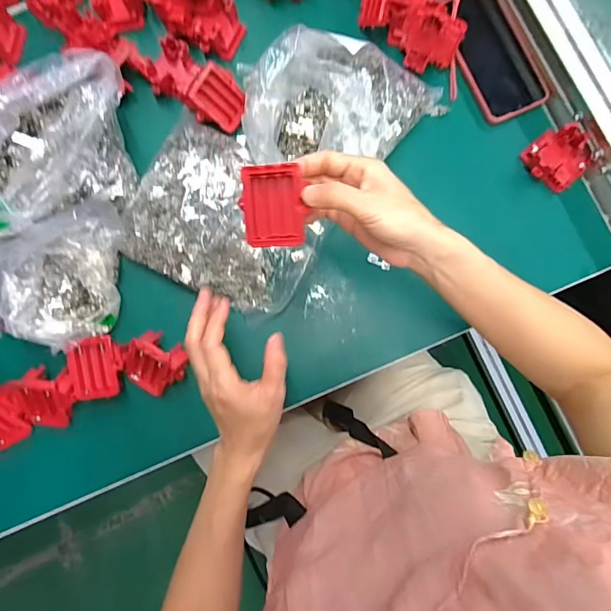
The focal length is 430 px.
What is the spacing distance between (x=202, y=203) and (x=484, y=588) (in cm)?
41.5

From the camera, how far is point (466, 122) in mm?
520

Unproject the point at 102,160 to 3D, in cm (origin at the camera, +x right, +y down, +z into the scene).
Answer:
(-22.0, -15.7, 46.2)

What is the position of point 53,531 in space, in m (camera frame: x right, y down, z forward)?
(-0.683, 0.611, 1.151)

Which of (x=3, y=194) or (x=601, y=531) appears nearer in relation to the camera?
(x=601, y=531)

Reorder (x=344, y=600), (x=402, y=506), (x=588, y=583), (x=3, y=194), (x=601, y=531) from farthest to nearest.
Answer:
(x=3, y=194), (x=402, y=506), (x=344, y=600), (x=601, y=531), (x=588, y=583)

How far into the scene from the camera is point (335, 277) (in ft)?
1.64

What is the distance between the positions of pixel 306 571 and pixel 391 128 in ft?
1.44

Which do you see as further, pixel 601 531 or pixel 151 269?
pixel 151 269

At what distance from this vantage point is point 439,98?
1.680 ft

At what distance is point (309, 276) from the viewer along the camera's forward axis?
49.3 cm

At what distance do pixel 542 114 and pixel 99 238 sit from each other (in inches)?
20.76

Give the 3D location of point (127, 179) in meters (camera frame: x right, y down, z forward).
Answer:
(-0.203, -0.143, 0.484)

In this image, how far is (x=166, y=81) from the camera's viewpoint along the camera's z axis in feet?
1.68

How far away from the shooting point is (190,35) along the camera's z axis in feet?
1.70

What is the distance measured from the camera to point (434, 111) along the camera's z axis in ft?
1.68

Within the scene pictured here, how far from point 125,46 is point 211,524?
1.756 ft

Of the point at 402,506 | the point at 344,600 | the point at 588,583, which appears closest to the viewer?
the point at 588,583

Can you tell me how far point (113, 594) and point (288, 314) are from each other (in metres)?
1.14

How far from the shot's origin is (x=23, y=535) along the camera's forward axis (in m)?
1.15

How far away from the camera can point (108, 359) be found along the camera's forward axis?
1.523ft

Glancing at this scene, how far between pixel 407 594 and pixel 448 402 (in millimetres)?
362

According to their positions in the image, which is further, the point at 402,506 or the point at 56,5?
the point at 56,5
